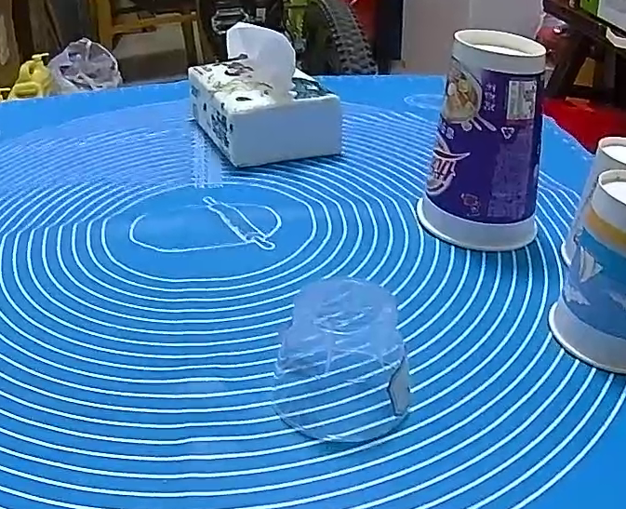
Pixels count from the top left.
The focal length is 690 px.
<question>How far is the point at column 575, row 312 from me, looking through this camera?
A) 13.4 in
B) 28.2 in</question>
<answer>A) 13.4 in</answer>
<question>Give me the range from the camera to the point at column 124, row 435.
A) 11.3 in
B) 2.4 in
C) 24.5 in
D) 5.2 in</question>
<answer>A) 11.3 in</answer>
<question>Who is nearer to the camera, the point at column 575, row 293 or the point at column 17, row 171?
A) the point at column 575, row 293
B) the point at column 17, row 171</question>
<answer>A) the point at column 575, row 293</answer>
<question>How far away does the point at column 285, row 427 sit from the point where this was shot?
A) 5.5 in
B) 11.6 in</question>
<answer>B) 11.6 in</answer>
<question>For this image, determine the depth of the point at column 10, row 354.
A) 8.1 in
B) 21.3 in
C) 13.1 in</question>
<answer>C) 13.1 in</answer>
